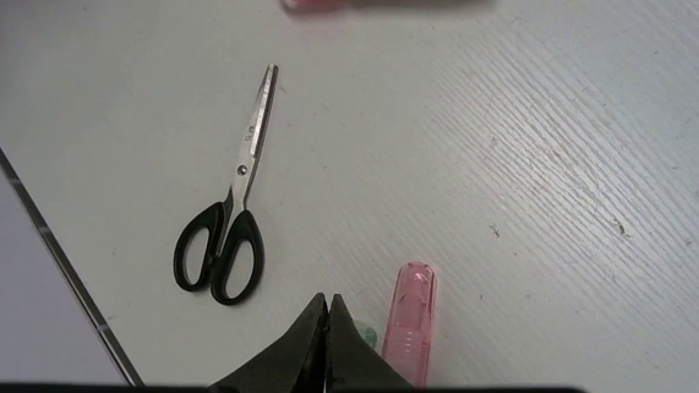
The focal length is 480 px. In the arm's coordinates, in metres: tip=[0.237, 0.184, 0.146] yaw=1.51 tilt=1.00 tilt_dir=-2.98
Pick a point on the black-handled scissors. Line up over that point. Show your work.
Black-handled scissors: at (228, 227)
Going straight down, the gripper lands at: (408, 298)
Offset right in the picture: about -0.120 m
Offset up in the picture: about 0.044 m
Picture right, in the arm's axes = (cos(yaw), sin(yaw)) = (cos(1.51), sin(1.51)) = (0.061, 0.998)
Picture up, in the arm's axes = (-sin(yaw), cos(yaw)) = (-0.998, 0.061)
Move = offset right * picture right + offset up * picture up = -0.120 * (0.061, 0.998) + 0.044 * (-0.998, 0.061) = (-0.051, -0.117) m
Target = tip + move = (0.237, 0.184) + (-0.051, -0.117) = (0.186, 0.067) m
Length of the move = sqrt((-0.051)^2 + (-0.117)^2) = 0.128 m
Lined up already (within 0.02 m)? 0.128 >= 0.02, so no
